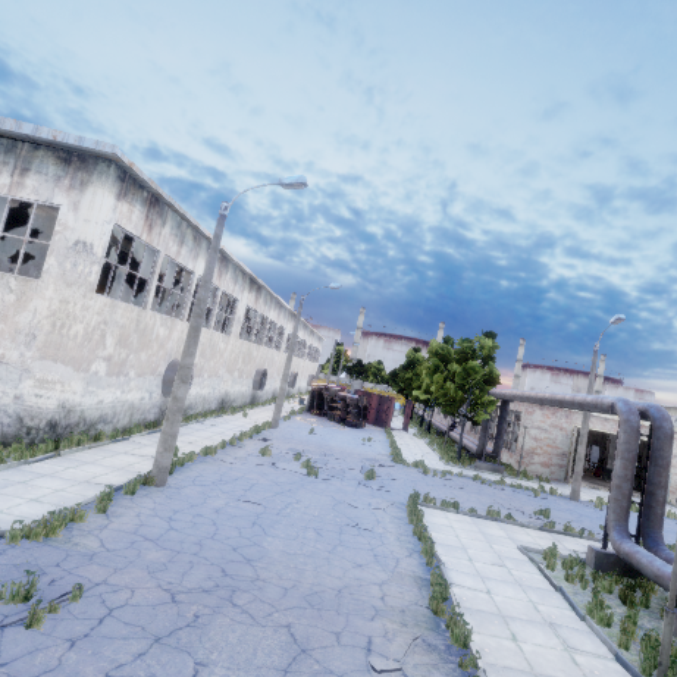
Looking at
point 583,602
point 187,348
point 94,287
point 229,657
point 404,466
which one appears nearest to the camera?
point 229,657

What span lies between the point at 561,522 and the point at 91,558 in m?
17.9

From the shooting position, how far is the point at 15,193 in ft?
54.4

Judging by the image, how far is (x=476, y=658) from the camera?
25.5 ft

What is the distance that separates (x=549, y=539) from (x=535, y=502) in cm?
665

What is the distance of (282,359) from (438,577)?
43.5m

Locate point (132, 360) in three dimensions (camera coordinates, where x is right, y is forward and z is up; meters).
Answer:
(-8.58, 20.67, -0.93)

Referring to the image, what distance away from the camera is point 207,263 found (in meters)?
15.1

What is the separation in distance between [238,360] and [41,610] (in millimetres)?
29238

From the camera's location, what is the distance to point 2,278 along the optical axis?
16.3m

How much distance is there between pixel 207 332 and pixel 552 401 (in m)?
19.4

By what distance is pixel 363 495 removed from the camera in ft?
59.0

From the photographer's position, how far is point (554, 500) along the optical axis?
24449 millimetres

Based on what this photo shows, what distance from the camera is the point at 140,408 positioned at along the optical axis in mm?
22256

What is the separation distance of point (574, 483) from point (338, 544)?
61.1ft

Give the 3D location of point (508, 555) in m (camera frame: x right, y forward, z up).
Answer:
(5.15, 13.87, -6.53)

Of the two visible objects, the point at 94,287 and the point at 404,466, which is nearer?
the point at 94,287

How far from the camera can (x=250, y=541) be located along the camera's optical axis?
38.1 ft

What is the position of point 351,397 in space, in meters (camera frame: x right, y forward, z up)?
(1.29, 40.63, -5.08)

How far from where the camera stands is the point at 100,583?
856 cm

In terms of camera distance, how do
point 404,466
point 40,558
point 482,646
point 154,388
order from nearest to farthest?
point 482,646, point 40,558, point 154,388, point 404,466

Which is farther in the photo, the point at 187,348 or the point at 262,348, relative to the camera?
the point at 262,348

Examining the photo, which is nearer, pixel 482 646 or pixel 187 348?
pixel 482 646
